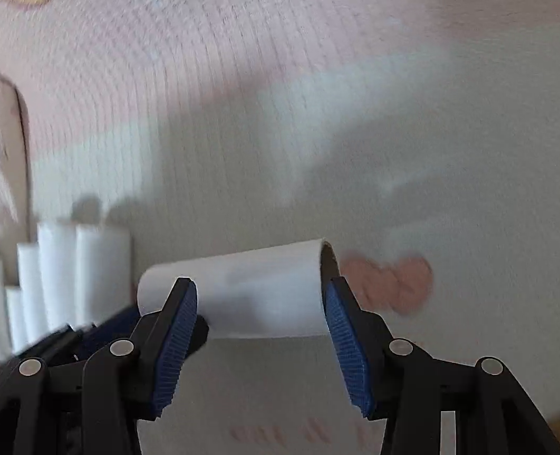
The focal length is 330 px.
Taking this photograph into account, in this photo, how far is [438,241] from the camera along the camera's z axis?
0.159 m

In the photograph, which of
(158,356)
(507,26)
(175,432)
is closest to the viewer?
(158,356)

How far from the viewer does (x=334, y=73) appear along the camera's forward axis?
17.8 cm

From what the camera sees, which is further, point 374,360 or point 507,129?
point 507,129

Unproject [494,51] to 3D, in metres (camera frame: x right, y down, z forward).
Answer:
(0.138, -0.104, 0.147)

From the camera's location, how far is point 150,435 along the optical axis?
8.31 inches

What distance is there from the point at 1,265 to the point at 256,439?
0.271 metres

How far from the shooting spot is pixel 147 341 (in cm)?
8.0

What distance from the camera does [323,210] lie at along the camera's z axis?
179 millimetres

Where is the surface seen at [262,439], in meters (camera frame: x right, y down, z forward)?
(-0.008, 0.143, 0.183)

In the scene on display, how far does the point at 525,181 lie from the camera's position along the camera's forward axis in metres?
0.143

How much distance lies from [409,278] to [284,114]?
0.119 metres

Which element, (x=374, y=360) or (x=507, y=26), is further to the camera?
(x=507, y=26)

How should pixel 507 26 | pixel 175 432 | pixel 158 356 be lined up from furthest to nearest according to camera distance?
1. pixel 175 432
2. pixel 507 26
3. pixel 158 356

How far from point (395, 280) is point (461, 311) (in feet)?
0.141

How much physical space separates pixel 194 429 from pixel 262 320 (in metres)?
0.137

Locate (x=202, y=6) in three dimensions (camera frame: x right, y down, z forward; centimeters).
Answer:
(-5.3, -15.5, 18.3)

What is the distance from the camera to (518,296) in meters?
0.142

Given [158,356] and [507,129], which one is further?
[507,129]

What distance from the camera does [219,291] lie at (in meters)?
0.142

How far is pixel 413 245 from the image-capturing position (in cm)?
16.3

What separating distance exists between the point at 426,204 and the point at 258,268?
96 millimetres
